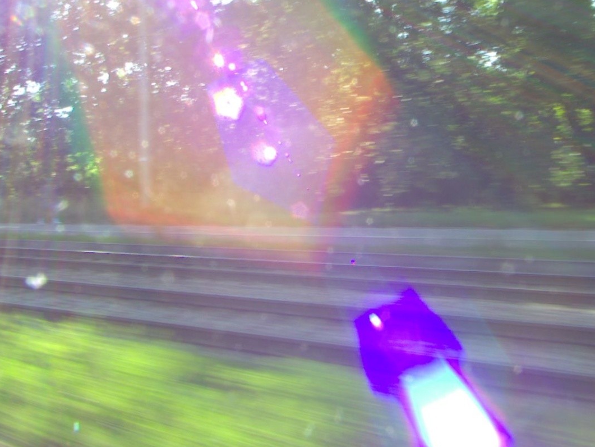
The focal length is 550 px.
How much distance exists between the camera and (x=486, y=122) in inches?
883

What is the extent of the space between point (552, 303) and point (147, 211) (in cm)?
1647

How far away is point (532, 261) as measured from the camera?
883 cm

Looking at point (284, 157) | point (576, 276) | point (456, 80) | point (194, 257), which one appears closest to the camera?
point (576, 276)

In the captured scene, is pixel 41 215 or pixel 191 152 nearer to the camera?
pixel 41 215

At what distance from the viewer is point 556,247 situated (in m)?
10.5

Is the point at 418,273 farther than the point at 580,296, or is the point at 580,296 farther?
the point at 418,273

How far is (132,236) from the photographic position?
612 inches

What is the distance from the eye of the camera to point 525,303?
260 inches

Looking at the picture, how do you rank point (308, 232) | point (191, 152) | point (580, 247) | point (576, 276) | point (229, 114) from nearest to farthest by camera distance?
point (576, 276)
point (580, 247)
point (308, 232)
point (229, 114)
point (191, 152)

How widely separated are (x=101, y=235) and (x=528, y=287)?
40.0 ft

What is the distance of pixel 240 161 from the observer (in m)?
27.3

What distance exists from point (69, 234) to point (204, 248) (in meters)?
6.90

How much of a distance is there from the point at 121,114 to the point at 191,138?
626 centimetres

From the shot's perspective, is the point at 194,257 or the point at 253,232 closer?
the point at 194,257

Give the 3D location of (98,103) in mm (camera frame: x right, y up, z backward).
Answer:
(-11321, 6596, -31419)

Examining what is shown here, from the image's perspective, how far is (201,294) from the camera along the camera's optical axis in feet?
25.8

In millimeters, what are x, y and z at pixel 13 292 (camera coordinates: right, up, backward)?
(-4317, -1000, -8547)

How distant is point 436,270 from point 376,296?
2442 mm

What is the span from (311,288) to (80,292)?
133 inches

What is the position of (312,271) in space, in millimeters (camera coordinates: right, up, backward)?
(257, -810, -9753)

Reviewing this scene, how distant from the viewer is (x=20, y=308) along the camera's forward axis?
21.4ft

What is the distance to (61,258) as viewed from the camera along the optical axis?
1301 cm
